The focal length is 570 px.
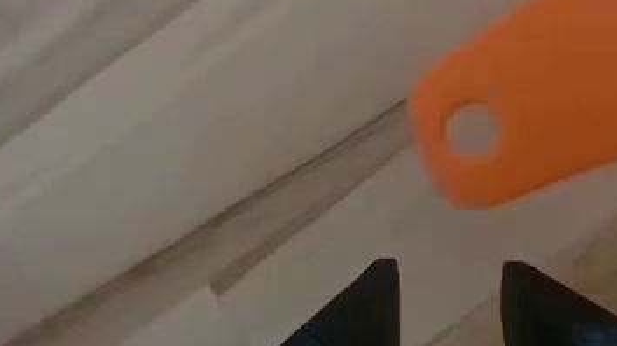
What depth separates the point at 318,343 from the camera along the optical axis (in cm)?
7.0

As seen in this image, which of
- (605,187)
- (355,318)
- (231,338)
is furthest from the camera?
(231,338)

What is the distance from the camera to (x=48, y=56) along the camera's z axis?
6.98 inches

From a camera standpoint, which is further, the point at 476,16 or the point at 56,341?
the point at 56,341

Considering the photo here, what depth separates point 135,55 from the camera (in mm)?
169

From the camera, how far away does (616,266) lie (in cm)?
12.8

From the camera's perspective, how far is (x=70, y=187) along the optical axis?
0.565ft

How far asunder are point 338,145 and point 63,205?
8.1 cm

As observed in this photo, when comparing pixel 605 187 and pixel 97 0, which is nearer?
pixel 605 187

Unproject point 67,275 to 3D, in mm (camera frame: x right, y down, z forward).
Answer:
(-66, 29, 171)

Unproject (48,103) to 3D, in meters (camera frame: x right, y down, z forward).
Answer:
(-0.072, -0.019, 0.176)

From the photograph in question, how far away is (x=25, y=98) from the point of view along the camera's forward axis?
178 millimetres

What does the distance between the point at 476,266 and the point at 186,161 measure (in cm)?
8.3

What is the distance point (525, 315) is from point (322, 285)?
7.2cm

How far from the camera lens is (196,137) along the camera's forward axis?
16.2 cm

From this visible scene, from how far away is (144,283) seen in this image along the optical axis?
16.4cm

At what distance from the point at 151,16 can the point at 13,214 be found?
0.226 ft

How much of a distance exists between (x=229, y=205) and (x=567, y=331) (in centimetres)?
10.4

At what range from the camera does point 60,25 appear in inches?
6.96

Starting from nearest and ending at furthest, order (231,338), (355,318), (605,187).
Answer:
1. (355,318)
2. (605,187)
3. (231,338)

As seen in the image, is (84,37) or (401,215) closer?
(401,215)

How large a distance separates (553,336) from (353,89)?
0.092 m

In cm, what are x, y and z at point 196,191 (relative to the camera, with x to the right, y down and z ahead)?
(-2.9, 0.5, 16.1)
